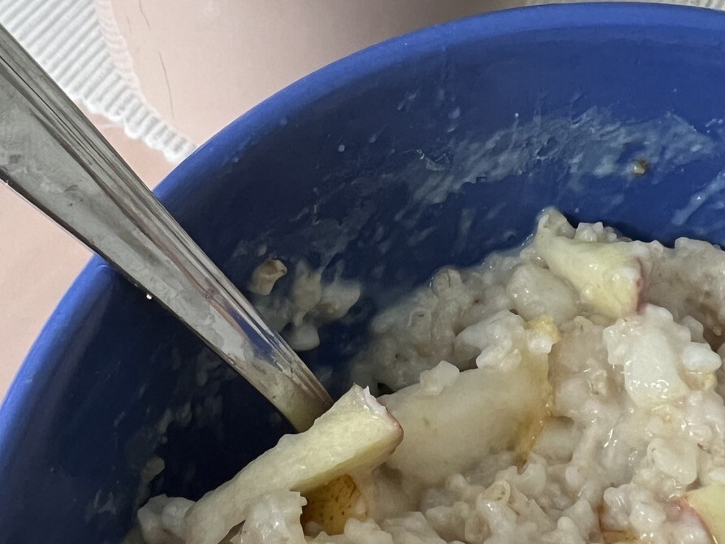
Estimate how far from the lens the apple piece seen at (299, 465) is.
219 millimeters

Is pixel (110, 291) or pixel (17, 306) the nearer one?
pixel (110, 291)

Tell me how far into the scene pixel (570, 393) sits, measured from the camera.
242 millimeters

what is distance of pixel (619, 463) to the camera
238 millimeters

